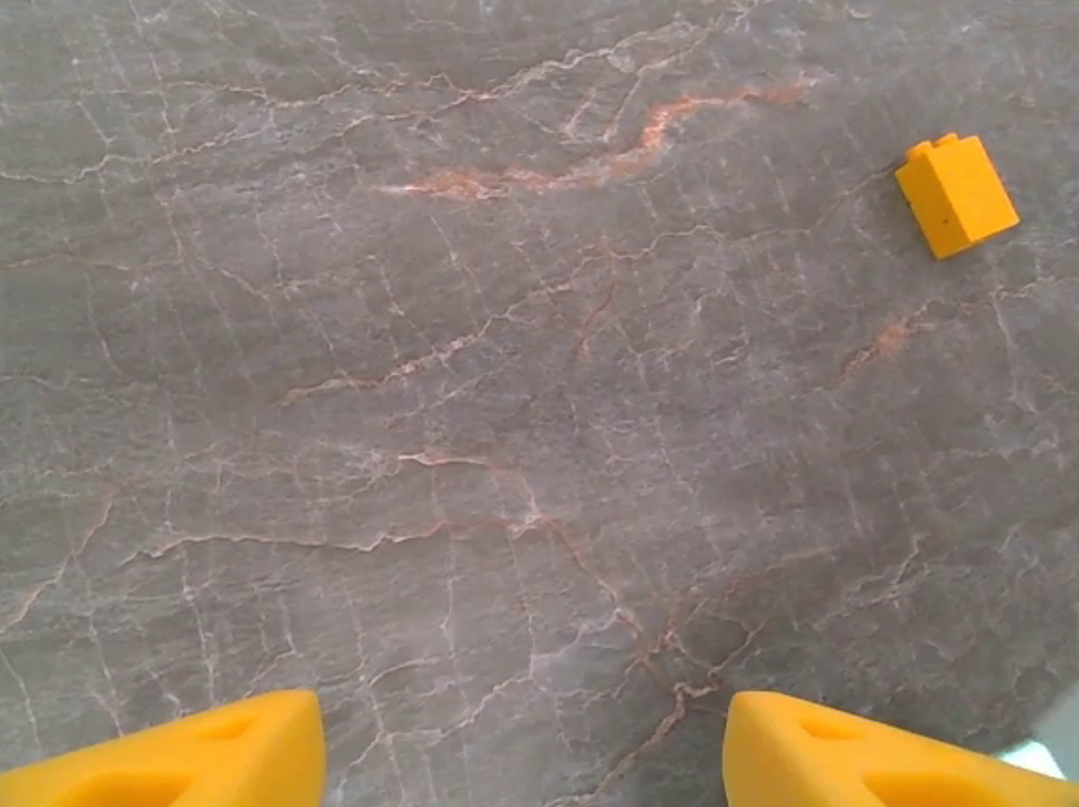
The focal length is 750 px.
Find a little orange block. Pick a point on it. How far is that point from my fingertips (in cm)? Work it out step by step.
Where the fingertips would meet: pixel (523, 726), depth ≈ 9.4 cm
Little orange block: pixel (950, 184), depth ≈ 27.6 cm
Ahead = object depth − fingertip depth = 27.6 − 9.4 = 18.2 cm
Right of the fingertips ≈ 16.2 cm
Down from the fingertips ≈ -13.4 cm
Total distance = √(ahead² + right² + down²) = √(18.2² + 16.2² + (-13.4)²) = 27.8 cm
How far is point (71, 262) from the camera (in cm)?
18.1
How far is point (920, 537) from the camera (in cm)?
25.5
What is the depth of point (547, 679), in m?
0.20
